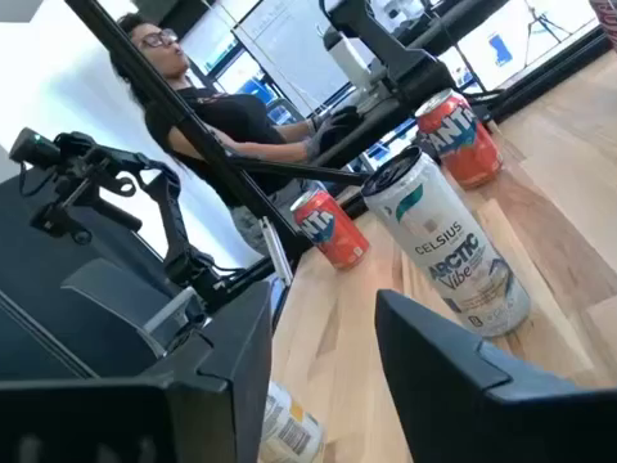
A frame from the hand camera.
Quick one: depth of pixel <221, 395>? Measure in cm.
Approximately 5.6 cm.

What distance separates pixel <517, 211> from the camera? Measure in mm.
It's 438 mm away.

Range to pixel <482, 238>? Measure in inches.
The depth is 12.4 in.

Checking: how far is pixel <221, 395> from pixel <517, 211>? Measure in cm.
It comes to 44.7 cm.

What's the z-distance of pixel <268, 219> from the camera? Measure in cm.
Looks like 83.4 cm.

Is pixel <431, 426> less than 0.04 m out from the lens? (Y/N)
N

